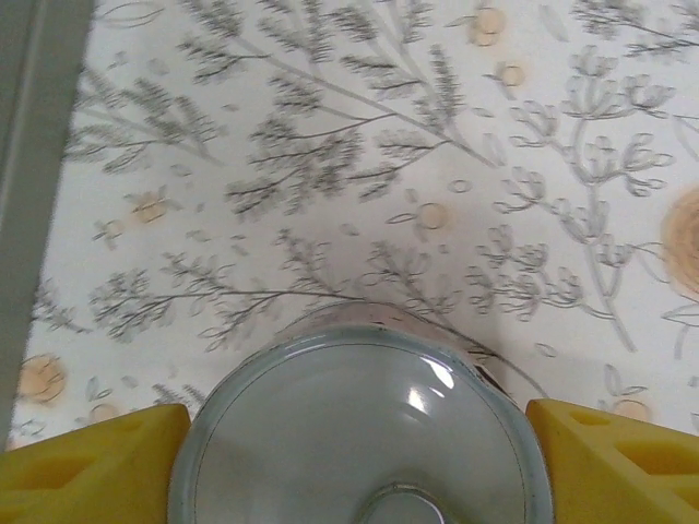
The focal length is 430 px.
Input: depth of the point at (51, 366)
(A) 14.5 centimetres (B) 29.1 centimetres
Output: A
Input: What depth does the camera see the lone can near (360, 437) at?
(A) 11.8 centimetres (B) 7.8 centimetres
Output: B
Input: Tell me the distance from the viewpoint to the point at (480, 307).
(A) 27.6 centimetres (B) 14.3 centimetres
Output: B
